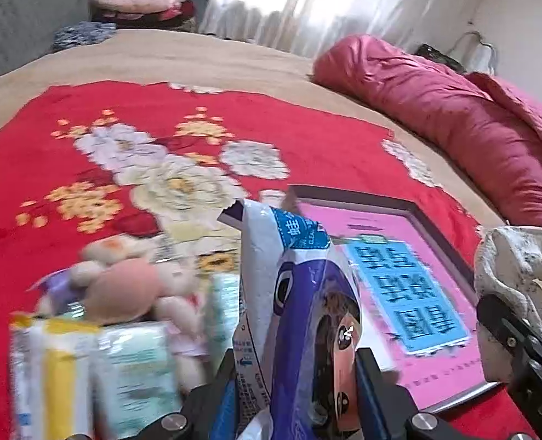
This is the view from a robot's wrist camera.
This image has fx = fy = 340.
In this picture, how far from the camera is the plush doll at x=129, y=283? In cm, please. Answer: 20.4 centimeters
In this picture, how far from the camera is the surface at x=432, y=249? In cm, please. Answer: 45.0 centimeters
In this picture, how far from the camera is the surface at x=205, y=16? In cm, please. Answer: 235.1 centimeters
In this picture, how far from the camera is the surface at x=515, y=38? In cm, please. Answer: 212.3 centimeters
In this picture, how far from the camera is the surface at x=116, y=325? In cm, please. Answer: 18.7 centimeters
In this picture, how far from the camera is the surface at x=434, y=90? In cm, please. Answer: 98.4 centimeters
